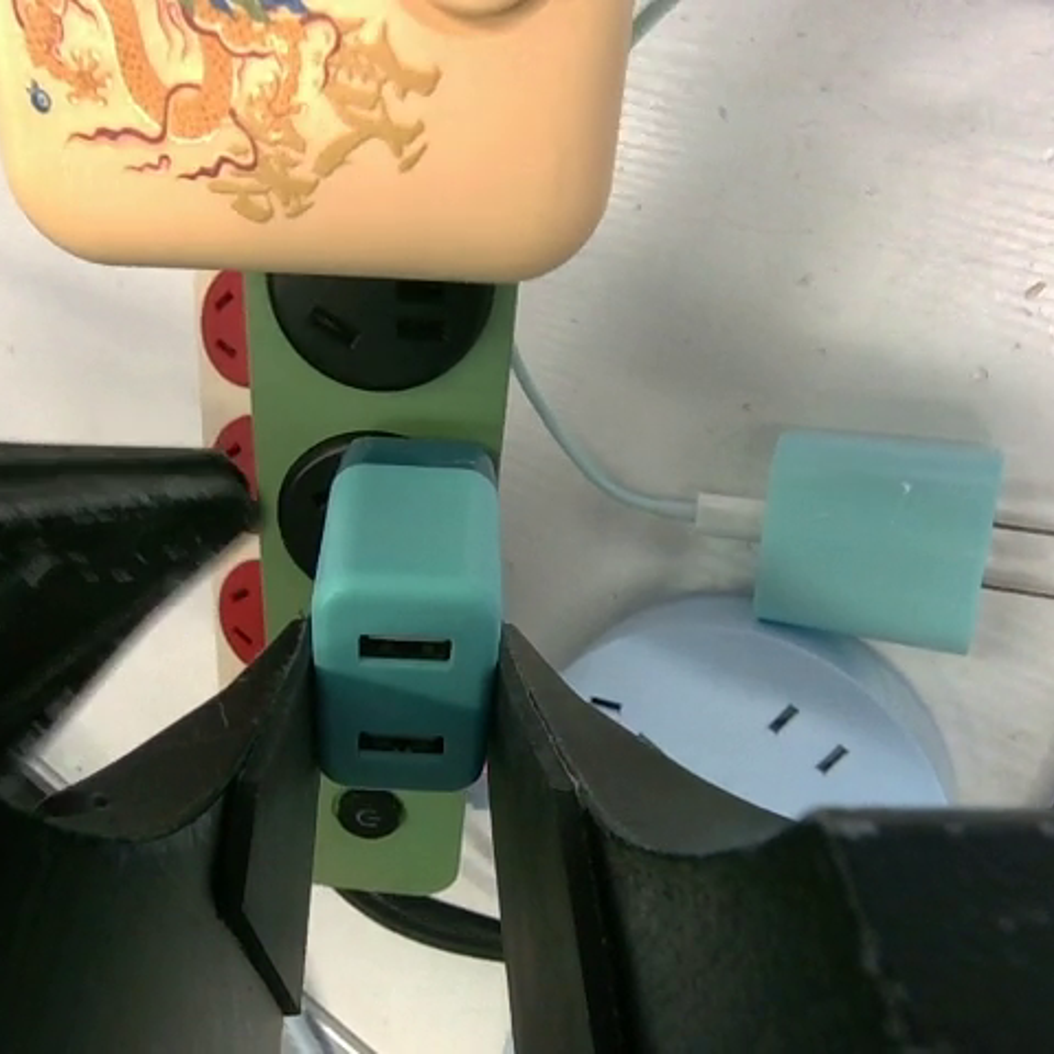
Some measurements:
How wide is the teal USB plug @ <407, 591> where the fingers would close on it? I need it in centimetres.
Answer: The teal USB plug @ <407, 591>: about 2.6cm.
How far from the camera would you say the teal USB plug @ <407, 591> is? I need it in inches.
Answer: It's 4.6in away.
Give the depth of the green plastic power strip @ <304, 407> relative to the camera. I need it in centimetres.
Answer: Roughly 14.6cm.
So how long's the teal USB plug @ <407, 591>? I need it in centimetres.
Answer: I'd say 5.5cm.
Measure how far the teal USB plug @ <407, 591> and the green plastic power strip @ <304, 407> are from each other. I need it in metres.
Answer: Approximately 0.045m.
